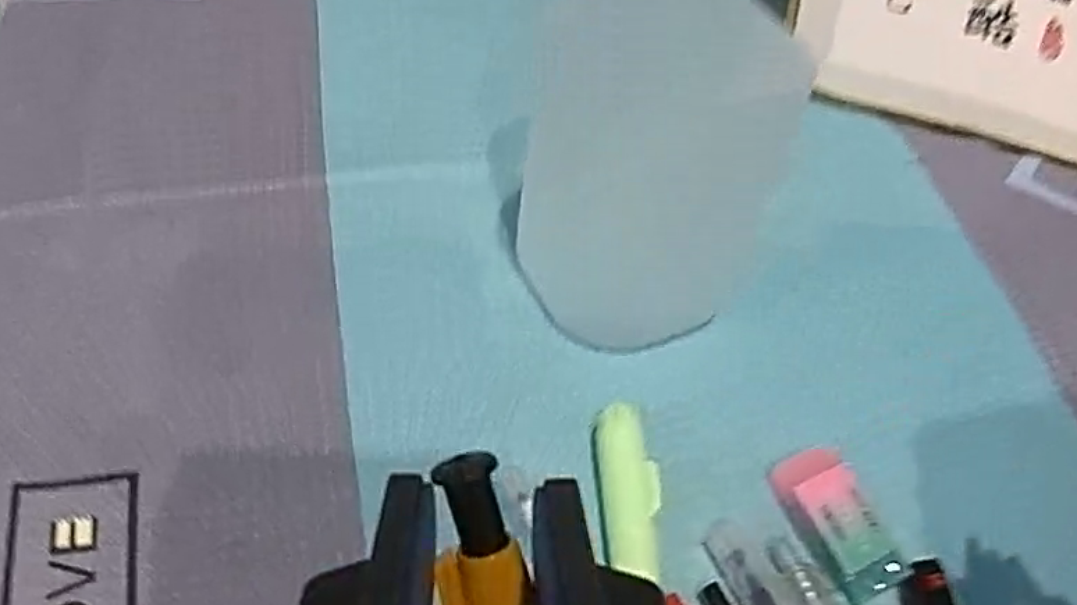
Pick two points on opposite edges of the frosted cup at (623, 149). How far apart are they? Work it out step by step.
Physical size ≈ 7.5 cm
Edges: (524, 129), (783, 183)
Apparent size = sqrt((783 - 524)^2 + (183 - 129)^2) = 265 px
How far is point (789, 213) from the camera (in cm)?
31.5
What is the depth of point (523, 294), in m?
0.278
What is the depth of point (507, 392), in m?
0.252
